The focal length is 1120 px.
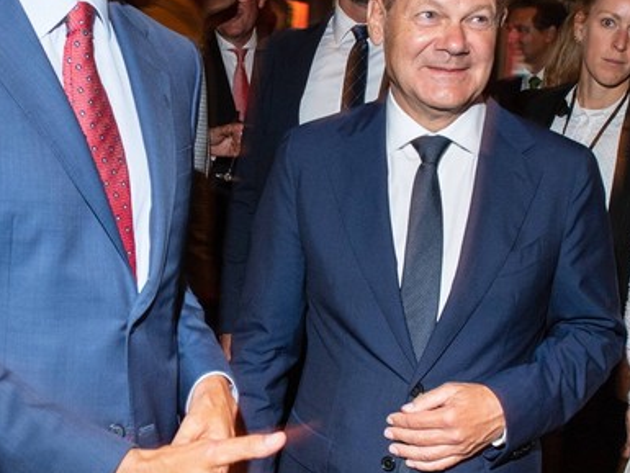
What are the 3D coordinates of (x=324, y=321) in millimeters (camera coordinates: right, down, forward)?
(18, 157, 2062)

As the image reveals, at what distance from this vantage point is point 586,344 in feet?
6.81

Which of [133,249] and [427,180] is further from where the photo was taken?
[427,180]

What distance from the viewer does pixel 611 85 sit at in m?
3.62

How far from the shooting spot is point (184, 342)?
183cm

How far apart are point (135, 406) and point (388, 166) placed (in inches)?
29.3

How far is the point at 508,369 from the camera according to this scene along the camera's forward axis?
2.00 m

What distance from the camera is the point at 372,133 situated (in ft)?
7.00

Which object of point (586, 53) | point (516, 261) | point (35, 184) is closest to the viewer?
point (35, 184)

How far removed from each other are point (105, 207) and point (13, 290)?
17cm

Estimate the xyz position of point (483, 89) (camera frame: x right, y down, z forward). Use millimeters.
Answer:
(316, -276, 2090)

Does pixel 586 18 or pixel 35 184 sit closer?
pixel 35 184

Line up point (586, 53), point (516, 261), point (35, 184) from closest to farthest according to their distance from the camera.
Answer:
point (35, 184) < point (516, 261) < point (586, 53)

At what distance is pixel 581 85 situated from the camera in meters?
3.75

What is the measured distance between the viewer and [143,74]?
1758mm

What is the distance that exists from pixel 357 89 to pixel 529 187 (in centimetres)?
125

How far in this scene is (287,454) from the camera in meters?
2.09

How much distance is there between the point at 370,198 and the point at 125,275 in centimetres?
63

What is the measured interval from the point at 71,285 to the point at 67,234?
0.07 m

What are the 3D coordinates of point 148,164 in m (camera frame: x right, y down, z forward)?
(-0.25, -0.11, 1.69)

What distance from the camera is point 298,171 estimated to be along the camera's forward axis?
2120 mm

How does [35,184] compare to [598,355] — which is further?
[598,355]

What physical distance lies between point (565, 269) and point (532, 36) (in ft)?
14.9
